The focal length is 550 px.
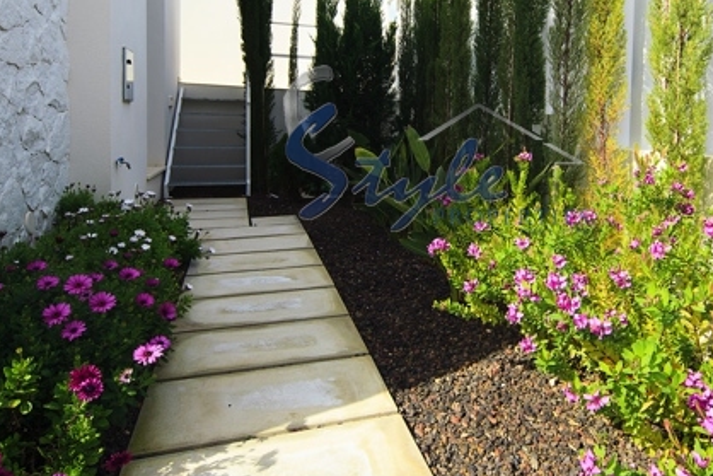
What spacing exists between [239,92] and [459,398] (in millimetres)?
7396

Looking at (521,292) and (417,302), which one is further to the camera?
(417,302)

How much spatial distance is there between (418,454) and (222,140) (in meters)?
6.26

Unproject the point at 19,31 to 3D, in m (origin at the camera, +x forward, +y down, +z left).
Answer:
(3.33, -1.23, 1.91)

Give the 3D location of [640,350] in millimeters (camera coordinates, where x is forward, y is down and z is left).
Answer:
(1422, 292, -766)

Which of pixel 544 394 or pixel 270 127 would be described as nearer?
pixel 544 394

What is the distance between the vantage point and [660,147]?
3.19 meters

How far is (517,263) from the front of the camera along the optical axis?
2631mm

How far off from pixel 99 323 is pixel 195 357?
2.25 ft

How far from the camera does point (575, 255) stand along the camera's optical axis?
241 centimetres

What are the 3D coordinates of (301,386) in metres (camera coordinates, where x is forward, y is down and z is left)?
(2.59, 0.62, 0.21)

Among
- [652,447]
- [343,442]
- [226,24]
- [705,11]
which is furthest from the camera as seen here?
[226,24]

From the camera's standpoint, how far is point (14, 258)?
2.86m

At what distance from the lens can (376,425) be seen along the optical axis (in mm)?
2277

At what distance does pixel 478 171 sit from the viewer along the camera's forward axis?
392 centimetres

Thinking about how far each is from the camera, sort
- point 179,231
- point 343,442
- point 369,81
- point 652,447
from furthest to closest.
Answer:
1. point 369,81
2. point 179,231
3. point 343,442
4. point 652,447

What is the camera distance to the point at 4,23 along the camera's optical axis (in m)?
3.15

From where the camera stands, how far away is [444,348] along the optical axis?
2.84m

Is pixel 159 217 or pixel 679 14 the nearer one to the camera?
pixel 679 14

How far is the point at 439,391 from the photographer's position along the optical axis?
2463mm

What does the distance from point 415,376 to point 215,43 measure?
8.67m

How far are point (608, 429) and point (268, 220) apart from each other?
427cm

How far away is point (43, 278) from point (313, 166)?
149 inches
